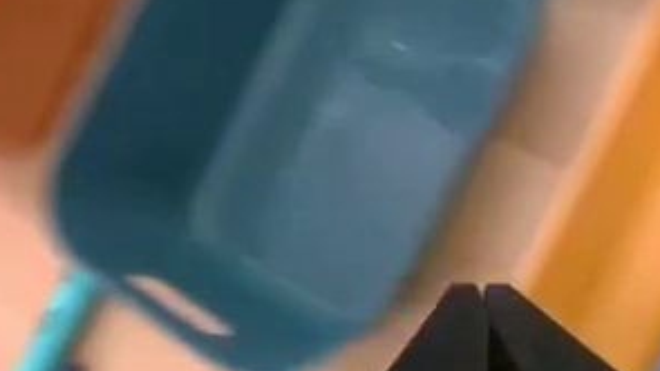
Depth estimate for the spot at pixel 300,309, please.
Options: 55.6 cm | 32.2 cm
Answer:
32.2 cm
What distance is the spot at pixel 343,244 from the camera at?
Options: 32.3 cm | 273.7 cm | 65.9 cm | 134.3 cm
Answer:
32.3 cm
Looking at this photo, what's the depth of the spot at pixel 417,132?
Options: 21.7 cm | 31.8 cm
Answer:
31.8 cm
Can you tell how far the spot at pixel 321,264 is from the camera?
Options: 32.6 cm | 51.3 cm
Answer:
32.6 cm
